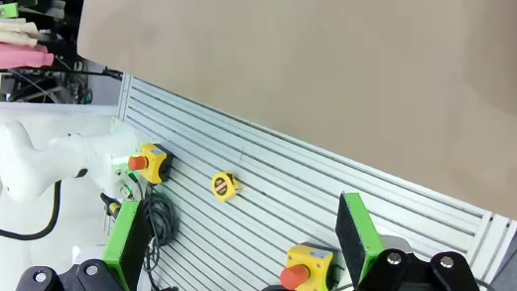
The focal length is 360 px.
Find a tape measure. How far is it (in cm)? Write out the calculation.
Location: (226, 186)
Opposite edges: (216, 174), (232, 197)
Span in pixels = √((232 - 216)² + (197 - 174)²) = 28 px
Actual span ≈ 6.1 cm
Distance from the camera = focal length × actual span / span in pixels = 360 × 6.1 / 28 = 78.4 cm
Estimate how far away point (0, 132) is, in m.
0.754
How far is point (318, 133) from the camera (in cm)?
47.6
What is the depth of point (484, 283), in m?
0.403
